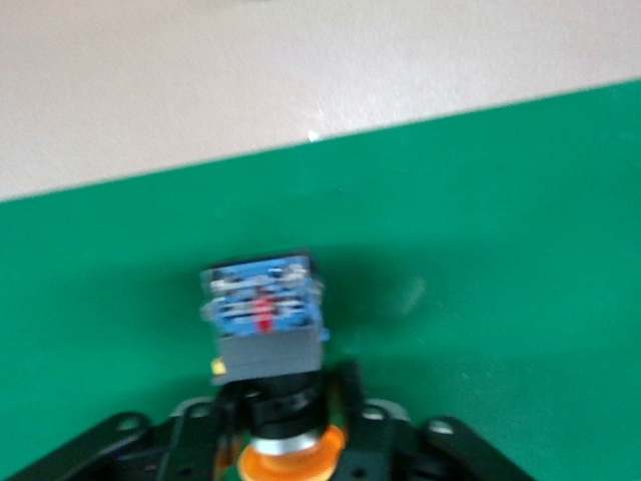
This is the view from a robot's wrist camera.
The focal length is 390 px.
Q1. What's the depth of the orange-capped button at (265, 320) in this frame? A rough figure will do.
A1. I'd say 5 in.

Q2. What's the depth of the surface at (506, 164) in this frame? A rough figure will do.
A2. I'd say 5 in.

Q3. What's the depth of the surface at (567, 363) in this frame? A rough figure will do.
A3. I'd say 6 in.

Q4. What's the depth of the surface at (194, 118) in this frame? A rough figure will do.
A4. I'd say 8 in.

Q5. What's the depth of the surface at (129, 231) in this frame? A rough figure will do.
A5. I'd say 6 in.

